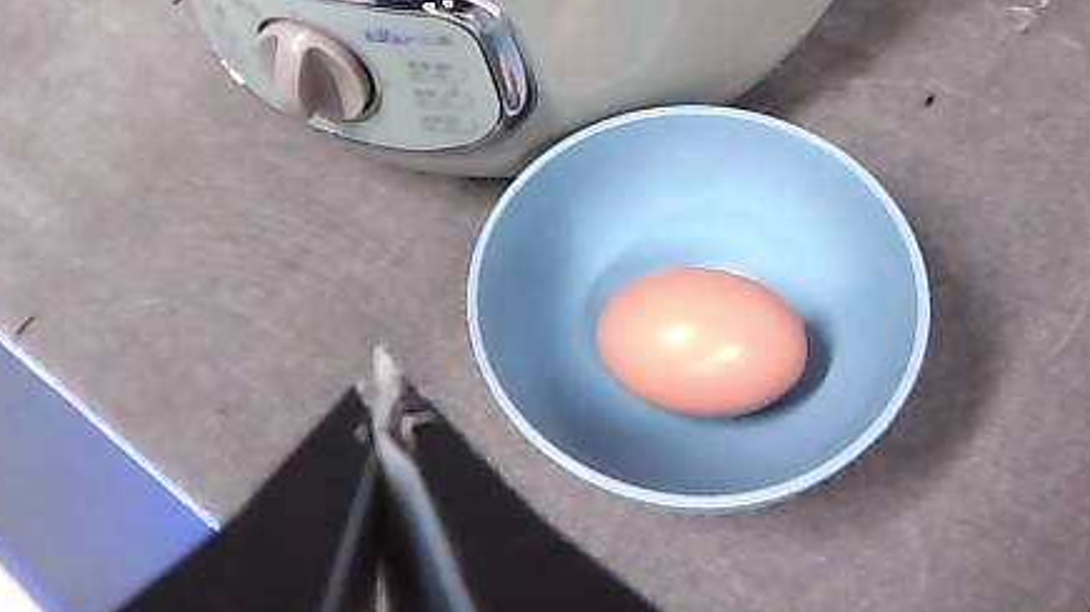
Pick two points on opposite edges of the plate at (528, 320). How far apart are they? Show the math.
Physical size ≈ 11.9 cm
Edges: (468, 308), (928, 308)
Apparent size = 928 − 468 = 460 px
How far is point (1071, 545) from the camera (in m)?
0.30
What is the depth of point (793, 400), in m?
0.33
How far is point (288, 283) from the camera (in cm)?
40.4
